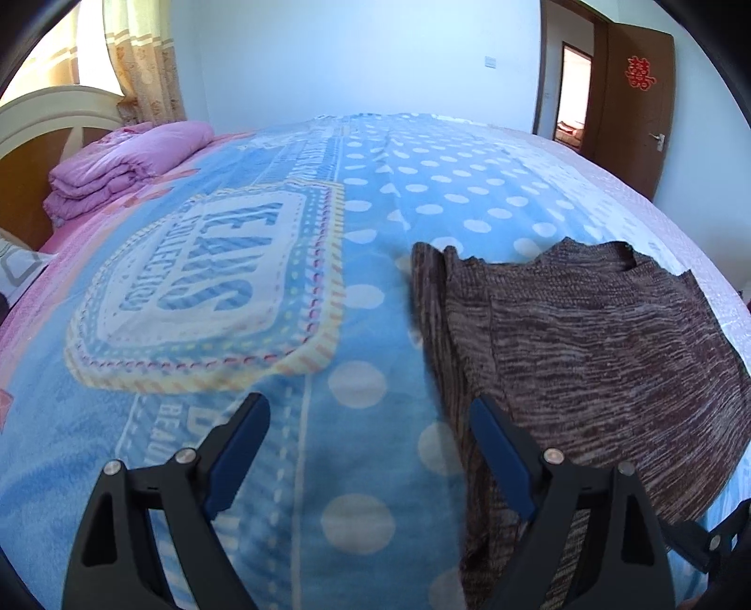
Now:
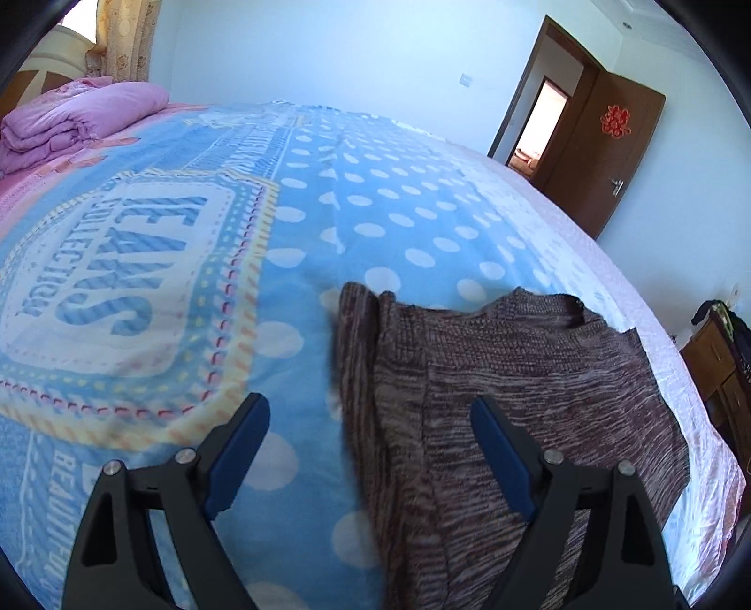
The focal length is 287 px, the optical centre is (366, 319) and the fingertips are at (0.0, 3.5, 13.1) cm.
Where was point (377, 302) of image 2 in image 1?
[442, 255]
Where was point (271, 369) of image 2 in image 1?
[359, 316]
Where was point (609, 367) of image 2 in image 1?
[666, 303]
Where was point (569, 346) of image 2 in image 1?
[622, 284]
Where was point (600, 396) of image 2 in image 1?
[657, 326]
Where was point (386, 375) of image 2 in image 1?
[455, 306]
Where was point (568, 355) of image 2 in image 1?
[621, 291]
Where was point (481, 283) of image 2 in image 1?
[535, 240]
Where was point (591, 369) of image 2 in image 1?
[645, 303]
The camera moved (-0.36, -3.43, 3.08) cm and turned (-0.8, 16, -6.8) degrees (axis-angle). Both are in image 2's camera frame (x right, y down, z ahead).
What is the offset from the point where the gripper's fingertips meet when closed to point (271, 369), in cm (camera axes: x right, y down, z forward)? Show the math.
In image 1: (359, 316)
Lens distortion: small
Without the rotation = (359, 316) rotated by (0.8, -16, 6.8) degrees = (277, 306)
Parallax in y = 306 - 369 = -63 px
Pixels from centre = 306 - 319 = -13 px
Depth = (focal length · move down - pixels from centre · move ahead) / parallax = (287 · (-3.43) - (-13) · 3.08) / (-63) = (-984.41 - (-40.04)) / (-63) = -944.37 / (-63) = 15.0 cm
Right of the camera ≈ -5.2 cm
Down from the camera ≈ 2.7 cm
Offset = (right, down, depth) - fingertips = (-5.2, 2.7, 15.0) - (0.0, 3.5, 13.1) = (-5.2, -0.8, 1.9) cm
Would closing now pinch that exact spot? no
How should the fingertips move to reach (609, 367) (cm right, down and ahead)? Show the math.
In image 1: (666, 303)
Lens distortion: too large to triangulate
Estimated depth ≈ 20.8 cm
Right of the camera ≈ 24.4 cm
Down from the camera ≈ 4.8 cm
Offset = (right, down, depth) - fingertips = (24.4, 4.8, 20.8) - (0.0, 3.5, 13.1) = (24.4, 1.3, 7.7) cm
Would closing now pinch that exact spot? no
